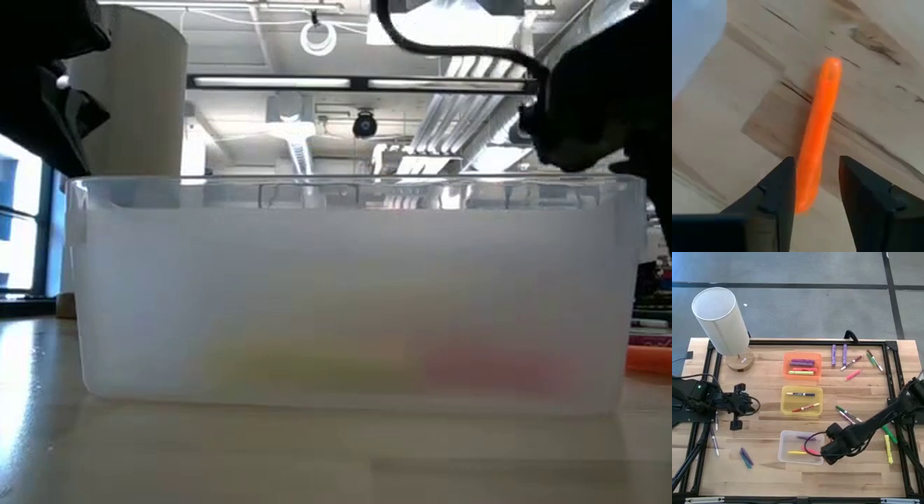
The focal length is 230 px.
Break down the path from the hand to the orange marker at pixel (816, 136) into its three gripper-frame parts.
0.0 inches to the left, 0.3 inches up, 0.6 inches forward
